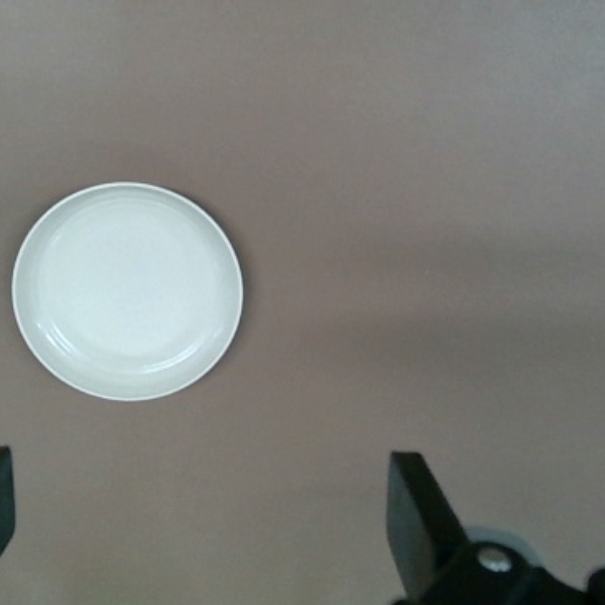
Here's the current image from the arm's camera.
What's the straight-line gap from fingertip to the beige plate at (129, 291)? Use mm. A rough figure will do. Digits only.
422
